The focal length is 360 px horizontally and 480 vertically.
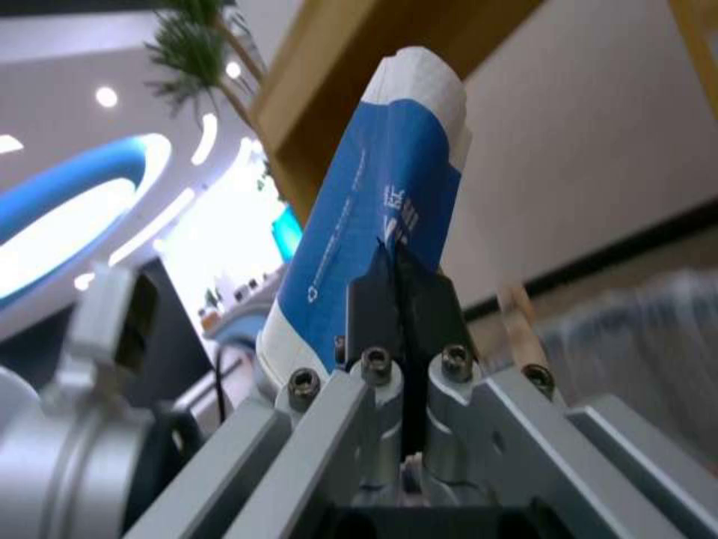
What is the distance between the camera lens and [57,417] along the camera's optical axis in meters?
0.162

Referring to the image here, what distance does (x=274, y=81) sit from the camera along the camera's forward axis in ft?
2.593

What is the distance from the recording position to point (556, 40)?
100.8cm

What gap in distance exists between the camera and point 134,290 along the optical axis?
189 millimetres

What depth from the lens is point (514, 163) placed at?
3.854 ft

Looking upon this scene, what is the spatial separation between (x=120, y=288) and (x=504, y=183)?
3.993 feet

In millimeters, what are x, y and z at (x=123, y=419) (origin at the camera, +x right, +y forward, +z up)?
(-112, 173, -53)

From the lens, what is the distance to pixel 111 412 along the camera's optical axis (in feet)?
0.563

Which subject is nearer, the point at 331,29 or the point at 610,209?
the point at 331,29

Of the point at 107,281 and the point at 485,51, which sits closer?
the point at 107,281

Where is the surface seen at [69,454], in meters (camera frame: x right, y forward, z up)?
(-0.123, 0.154, -0.058)

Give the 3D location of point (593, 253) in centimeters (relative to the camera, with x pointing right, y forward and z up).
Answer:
(72.4, 111.4, 4.1)

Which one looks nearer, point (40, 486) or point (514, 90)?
point (40, 486)

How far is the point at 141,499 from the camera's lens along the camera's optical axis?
15.8 centimetres

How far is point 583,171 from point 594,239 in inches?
6.42

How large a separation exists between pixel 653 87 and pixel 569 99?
18.8 cm

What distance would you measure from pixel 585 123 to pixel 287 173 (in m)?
0.842

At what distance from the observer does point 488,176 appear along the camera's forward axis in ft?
4.074

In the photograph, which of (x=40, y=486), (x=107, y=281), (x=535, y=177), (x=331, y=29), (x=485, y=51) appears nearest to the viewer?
(x=40, y=486)

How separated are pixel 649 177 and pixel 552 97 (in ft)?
0.995

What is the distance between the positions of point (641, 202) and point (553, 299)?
305 millimetres

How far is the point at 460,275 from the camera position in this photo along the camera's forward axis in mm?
1426

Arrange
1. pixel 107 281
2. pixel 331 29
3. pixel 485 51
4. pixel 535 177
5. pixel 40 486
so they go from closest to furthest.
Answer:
pixel 40 486 < pixel 107 281 < pixel 331 29 < pixel 485 51 < pixel 535 177
